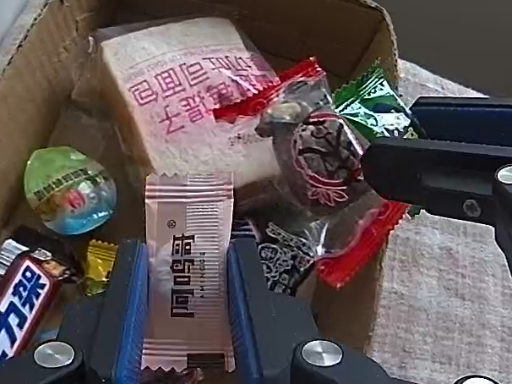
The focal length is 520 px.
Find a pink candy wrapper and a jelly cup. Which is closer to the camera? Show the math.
Pink candy wrapper: pixel (186, 251), depth ≈ 11.7 cm
Jelly cup: pixel (69, 189), depth ≈ 23.1 cm
Depths: 11.7 < 23.1
Closer: pink candy wrapper
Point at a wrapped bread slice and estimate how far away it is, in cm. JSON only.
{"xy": [181, 90], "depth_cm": 23.3}
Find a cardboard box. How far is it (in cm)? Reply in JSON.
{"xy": [28, 83], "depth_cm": 23.6}
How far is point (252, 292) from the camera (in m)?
0.097
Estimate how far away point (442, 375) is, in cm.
22.3
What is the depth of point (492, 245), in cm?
26.7
